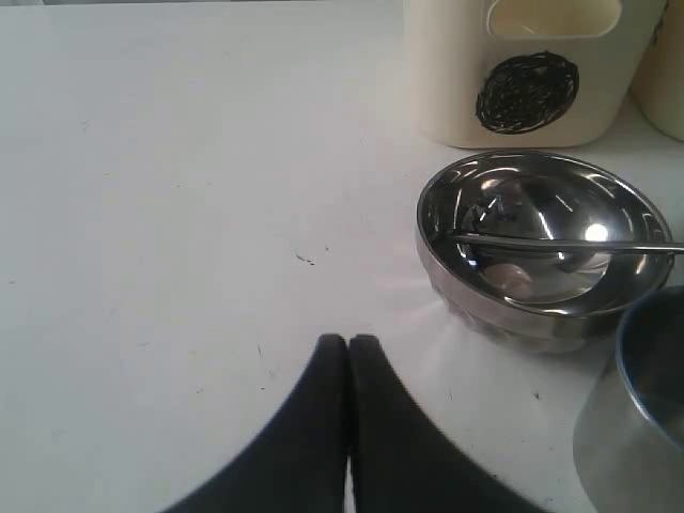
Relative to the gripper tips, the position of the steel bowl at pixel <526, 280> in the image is higher.
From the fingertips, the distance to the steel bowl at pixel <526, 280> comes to 17 centimetres.
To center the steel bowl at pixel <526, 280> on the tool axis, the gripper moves 9 centimetres to the right and 4 centimetres down.
